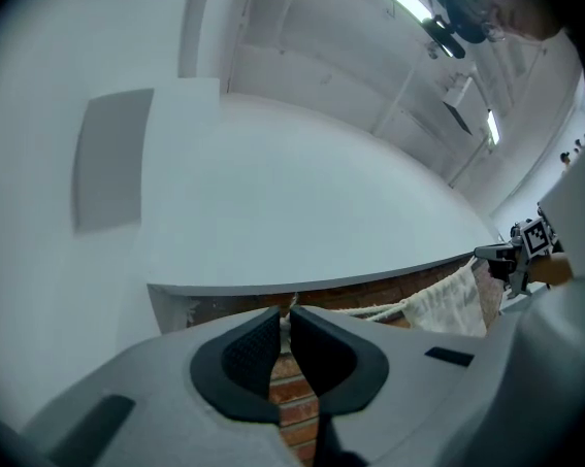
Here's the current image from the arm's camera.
Q1. What distance is the spot at (x=322, y=94) from the camera at in cm?
A1. 122.9 cm.

Q2. Work out how far the spot at (x=292, y=87) is from the camera's viewpoint. (Unit: cm)
A2. 113.4 cm.

Q3. If I'm looking through this camera, how far away is the spot at (x=415, y=247) in cm?
A3. 47.5 cm.

Q4. Is the spot at (x=230, y=261) further away from the camera than the spot at (x=391, y=155)?
A4. No.

Q5. In this picture, how far from the camera is the spot at (x=144, y=207) in cm?
A5. 19.6 cm.

Q6. i need the depth for the spot at (x=173, y=115)
(Unit: cm)
A6. 25.6 cm.

